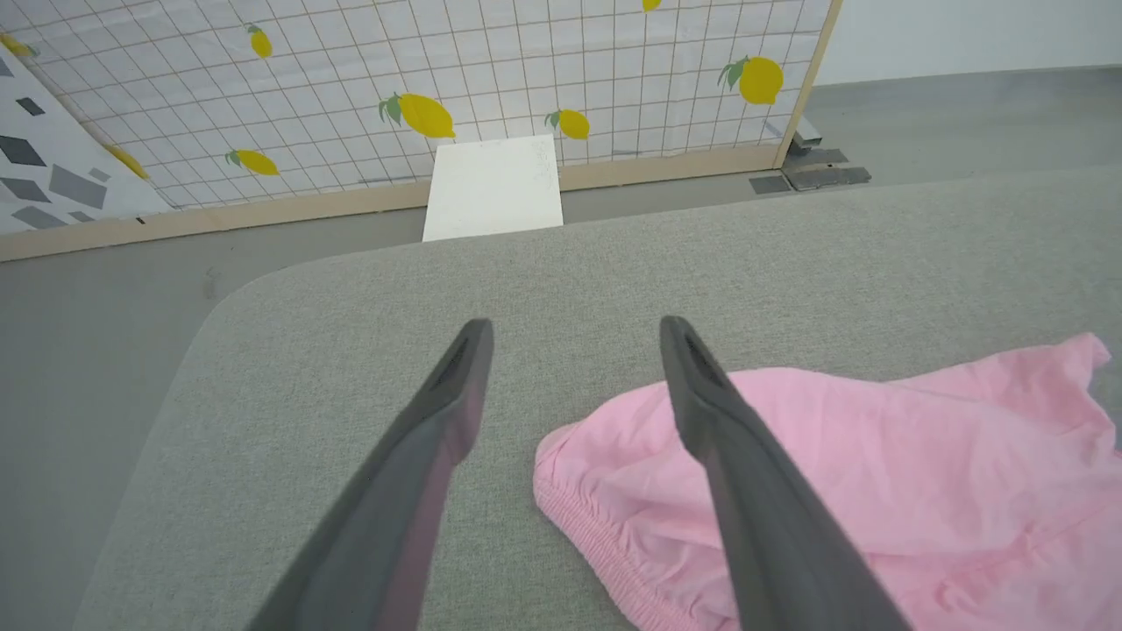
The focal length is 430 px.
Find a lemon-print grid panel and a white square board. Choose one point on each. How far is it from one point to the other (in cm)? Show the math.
Lemon-print grid panel: pixel (420, 88), depth ≈ 70.3 cm
White square board: pixel (494, 187), depth ≈ 71.9 cm
Difference across the image ≈ 20.2 cm
Depth difference = 71.9 - 70.3 = 1.6 cm
Straight-line distance = sqrt(difference across the image^2 + depth difference^2) = sqrt(20.2^2 + 1.6^2) = 20.3 cm
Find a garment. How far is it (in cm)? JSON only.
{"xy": [876, 472], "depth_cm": 18.2}
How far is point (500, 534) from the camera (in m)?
0.211
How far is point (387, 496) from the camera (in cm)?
6.3
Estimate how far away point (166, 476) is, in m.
0.258
